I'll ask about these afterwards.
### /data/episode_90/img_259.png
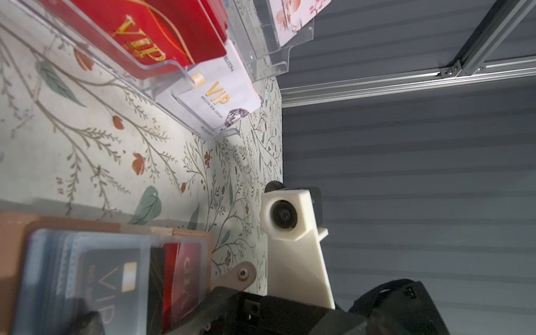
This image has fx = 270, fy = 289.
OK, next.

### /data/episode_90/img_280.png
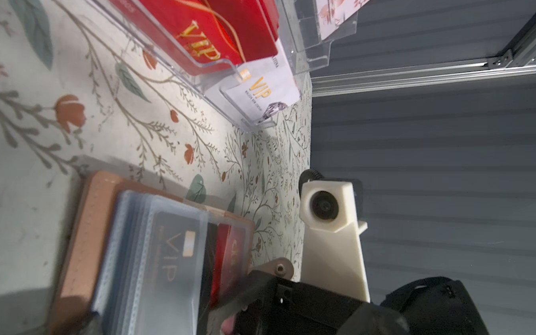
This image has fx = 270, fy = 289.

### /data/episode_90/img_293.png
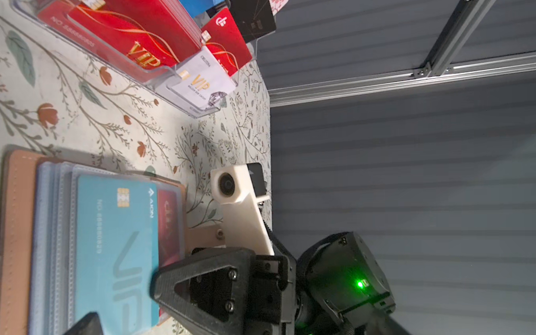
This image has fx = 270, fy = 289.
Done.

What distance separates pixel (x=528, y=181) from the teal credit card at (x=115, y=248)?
35.5 inches
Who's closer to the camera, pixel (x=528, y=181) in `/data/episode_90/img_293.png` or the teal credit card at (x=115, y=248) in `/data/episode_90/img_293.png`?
the teal credit card at (x=115, y=248) in `/data/episode_90/img_293.png`
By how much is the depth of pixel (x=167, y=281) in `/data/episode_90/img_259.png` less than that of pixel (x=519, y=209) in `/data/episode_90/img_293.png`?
22.3 inches
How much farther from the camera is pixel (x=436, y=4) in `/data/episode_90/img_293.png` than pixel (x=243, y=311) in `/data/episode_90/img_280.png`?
16.1 inches
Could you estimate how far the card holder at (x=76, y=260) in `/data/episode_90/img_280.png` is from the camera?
3.3 inches
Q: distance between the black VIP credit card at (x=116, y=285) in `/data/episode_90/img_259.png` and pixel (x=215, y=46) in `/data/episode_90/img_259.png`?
4.2 inches
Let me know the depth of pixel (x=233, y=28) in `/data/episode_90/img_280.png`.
4.8 inches
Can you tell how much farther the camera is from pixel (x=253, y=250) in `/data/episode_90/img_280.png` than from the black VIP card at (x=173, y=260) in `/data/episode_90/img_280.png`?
6.4 inches
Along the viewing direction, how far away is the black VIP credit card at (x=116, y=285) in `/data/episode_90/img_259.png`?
4.0 inches
